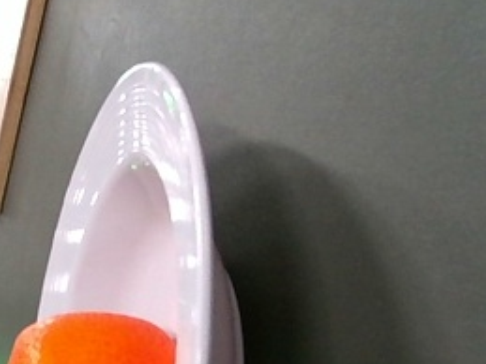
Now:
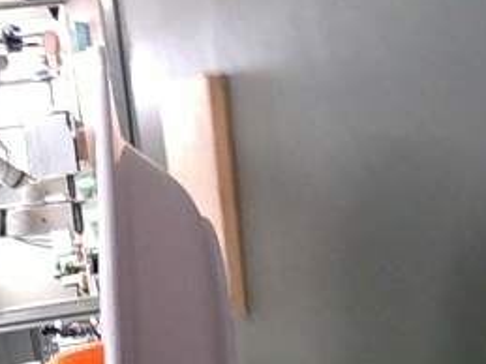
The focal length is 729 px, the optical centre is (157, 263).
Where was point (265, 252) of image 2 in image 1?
[32, 151]
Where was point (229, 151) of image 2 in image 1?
[34, 47]
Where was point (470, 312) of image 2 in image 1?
hidden
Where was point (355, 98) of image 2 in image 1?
out of view
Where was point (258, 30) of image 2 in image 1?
out of view
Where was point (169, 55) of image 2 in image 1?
out of view
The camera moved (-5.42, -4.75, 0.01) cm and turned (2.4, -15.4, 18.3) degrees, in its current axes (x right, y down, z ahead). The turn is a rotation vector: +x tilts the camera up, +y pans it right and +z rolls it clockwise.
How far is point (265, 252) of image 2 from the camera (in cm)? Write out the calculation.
Match in image 1: (32, 151)
Lens distortion: small
Without the rotation = (32, 151) rotated by (-2.4, 15.4, -18.3) degrees = (203, 196)
Shift in x = 203 − 265 = -62 px
Pixels from centre = 203 − 157 = 46 px
Depth = (focal length × move right − pixels from centre × move ahead) ÷ shift = (729 × (-5.42) − 46 × 0.01) ÷ (-62) = (-3951.18 − 0.46) ÷ (-62) = -3951.64 ÷ (-62) = 63.7 cm
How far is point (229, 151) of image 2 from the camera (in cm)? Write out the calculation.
Match in image 1: (34, 47)
Lens distortion: small
Without the rotation = (34, 47) rotated by (-2.4, 15.4, -18.3) degrees = (173, 101)
Shift in x = 173 − 229 = -56 px
Pixels from centre = 173 − 157 = 16 px
Depth = (focal length × move right − pixels from centre × move ahead) ÷ shift = (729 × (-5.42) − 16 × 0.01) ÷ (-56) = (-3951.18 − 0.16) ÷ (-56) = -3951.34 ÷ (-56) = 70.6 cm
